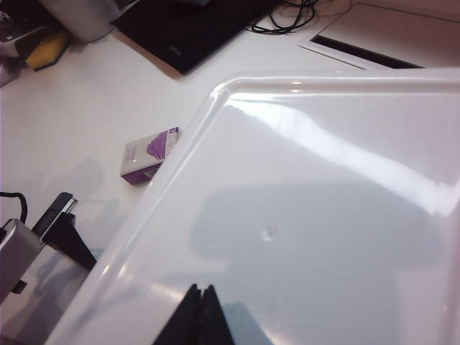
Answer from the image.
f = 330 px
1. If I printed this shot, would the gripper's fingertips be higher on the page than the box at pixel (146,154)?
No
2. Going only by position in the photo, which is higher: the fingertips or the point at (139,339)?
The fingertips
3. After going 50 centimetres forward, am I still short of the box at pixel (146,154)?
no
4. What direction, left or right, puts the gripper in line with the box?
Left!
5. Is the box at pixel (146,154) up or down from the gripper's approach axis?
Down
